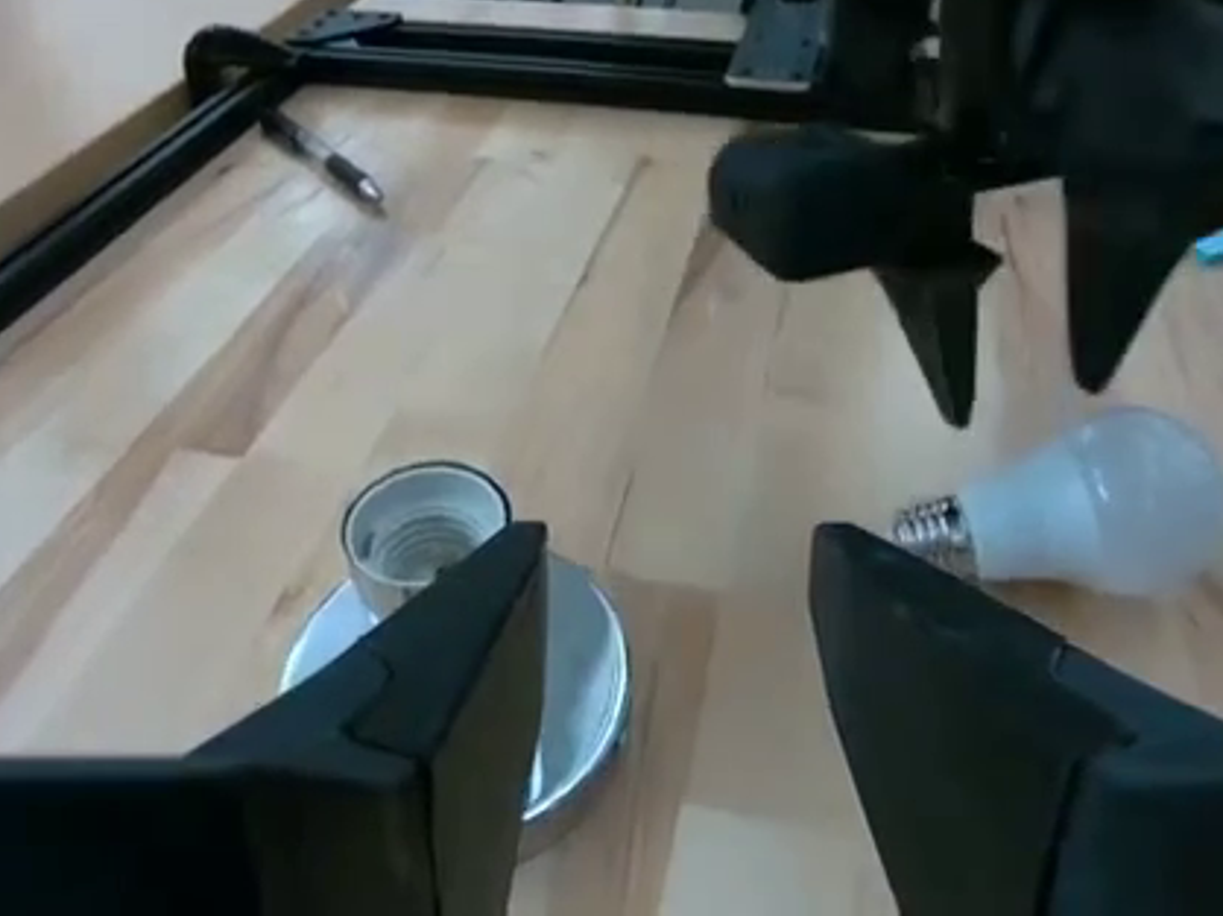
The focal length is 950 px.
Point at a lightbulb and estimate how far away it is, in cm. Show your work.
Location: (1104, 516)
Edge pixels: (1033, 451), (1099, 588)
Span in the image = √((1099 - 1033)² + (588 - 451)²) = 152 px
True span ≈ 4.3 cm
Distance = focal length × true span / span in the image = 950 × 4.3 / 152 = 26.9 cm
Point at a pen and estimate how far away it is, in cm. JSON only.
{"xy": [305, 144], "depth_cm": 53.9}
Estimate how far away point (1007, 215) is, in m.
0.475
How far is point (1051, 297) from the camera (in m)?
0.421
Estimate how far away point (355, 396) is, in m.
0.378
